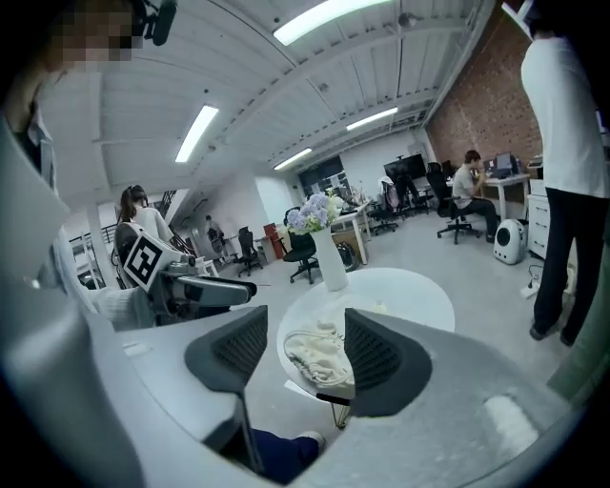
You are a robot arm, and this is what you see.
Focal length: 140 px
<question>distance from camera to the bag at (319,357)? Reply in plain English.</question>
<answer>The bag at (319,357) sits about 25 centimeters away.</answer>
<question>I need to know which of the spot at pixel (242,125) and the spot at pixel (190,131) is farther from the camera. Reply in plain English.</question>
<answer>The spot at pixel (242,125) is farther.</answer>
<question>Where along the depth axis is the spot at pixel (184,208), counting from the camera? Reply in plain English.</question>
<answer>Close to 422 centimeters.</answer>
<question>What's the range from the camera to the spot at pixel (240,179)? Reply in plain English.</question>
<answer>373 centimeters, roughly.</answer>
<question>Could you work out the distance between the spot at pixel (327,260) and the bag at (319,357)? Reply in plain English.</question>
<answer>Just about 31 centimeters.</answer>
<question>What depth would a depth sensor at the camera report for the spot at pixel (327,260)? Reply in plain English.</question>
<answer>Estimated at 51 centimeters.</answer>
<question>Is the spot at pixel (287,137) more remote from the camera than the spot at pixel (291,148)? Yes or no?</question>
<answer>no</answer>
<question>If I drew a straight line from the spot at pixel (242,125) to the spot at pixel (291,148), how long would it be? Reply in plain English.</question>
<answer>My estimate is 205 centimeters.</answer>
